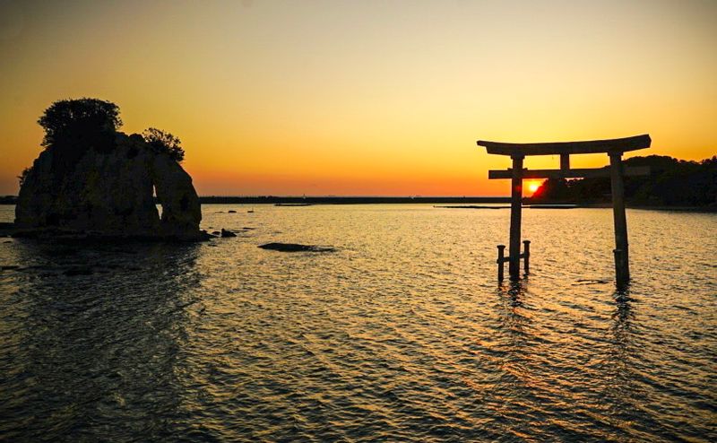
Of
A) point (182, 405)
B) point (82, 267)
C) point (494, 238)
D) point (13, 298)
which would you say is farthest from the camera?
point (494, 238)

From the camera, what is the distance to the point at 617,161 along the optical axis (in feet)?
70.9

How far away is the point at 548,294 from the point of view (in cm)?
2133

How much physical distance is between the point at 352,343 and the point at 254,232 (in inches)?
2052

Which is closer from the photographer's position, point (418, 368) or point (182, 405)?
point (182, 405)

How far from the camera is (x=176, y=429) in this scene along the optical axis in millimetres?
8484

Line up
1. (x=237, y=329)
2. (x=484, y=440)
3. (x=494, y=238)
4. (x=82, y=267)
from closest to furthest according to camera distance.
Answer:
1. (x=484, y=440)
2. (x=237, y=329)
3. (x=82, y=267)
4. (x=494, y=238)

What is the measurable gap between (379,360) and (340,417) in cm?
346

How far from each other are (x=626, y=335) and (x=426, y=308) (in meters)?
7.21

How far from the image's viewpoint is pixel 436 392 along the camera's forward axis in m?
10.2

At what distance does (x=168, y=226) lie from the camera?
49500 mm

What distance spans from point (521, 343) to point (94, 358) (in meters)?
12.5

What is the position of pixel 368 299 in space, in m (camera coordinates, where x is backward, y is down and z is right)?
(-20.67, 3.57, 0.47)

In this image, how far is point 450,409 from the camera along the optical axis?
9305 millimetres

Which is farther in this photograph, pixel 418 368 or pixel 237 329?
pixel 237 329

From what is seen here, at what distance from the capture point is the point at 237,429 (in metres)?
8.45

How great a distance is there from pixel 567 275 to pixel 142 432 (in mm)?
24892

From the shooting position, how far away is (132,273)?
90.3 feet

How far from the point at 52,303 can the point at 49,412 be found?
12.3 m

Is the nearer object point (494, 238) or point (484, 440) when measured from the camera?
point (484, 440)

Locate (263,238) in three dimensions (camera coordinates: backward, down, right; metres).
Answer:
(-53.84, 2.10, -11.45)

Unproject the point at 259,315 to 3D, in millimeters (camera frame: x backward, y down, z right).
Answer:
(-17672, 3688, -3900)

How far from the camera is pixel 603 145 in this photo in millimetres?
22000
